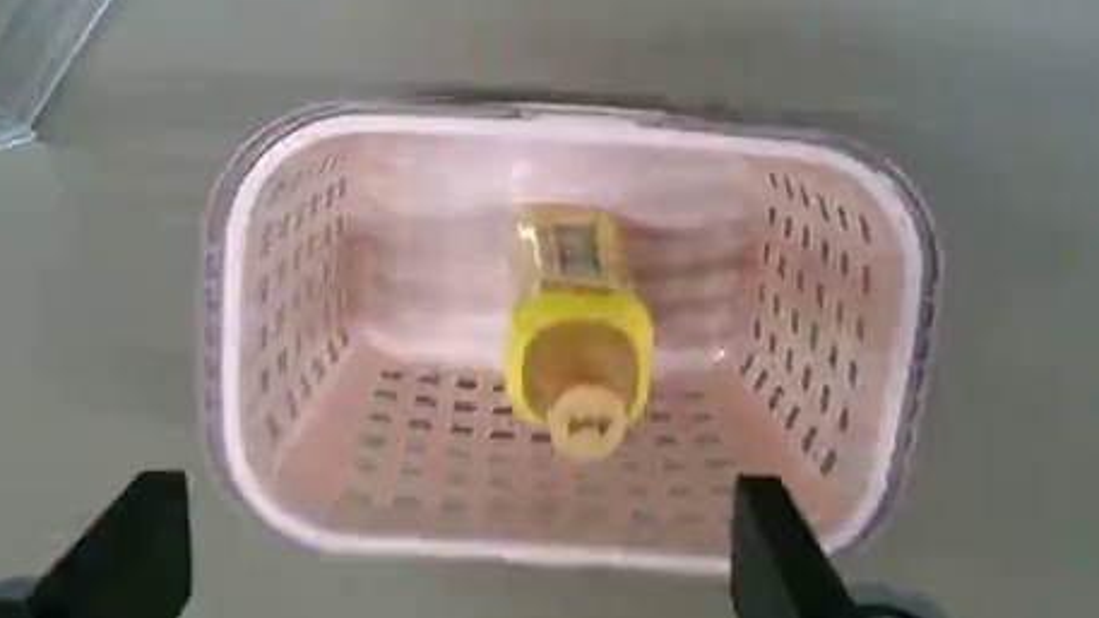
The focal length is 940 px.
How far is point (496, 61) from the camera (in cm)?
53.3
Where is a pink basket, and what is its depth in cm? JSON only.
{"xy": [838, 296], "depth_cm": 43.9}
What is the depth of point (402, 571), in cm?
60.1
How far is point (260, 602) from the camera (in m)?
0.607
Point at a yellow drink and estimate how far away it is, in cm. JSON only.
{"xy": [578, 330], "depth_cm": 37.4}
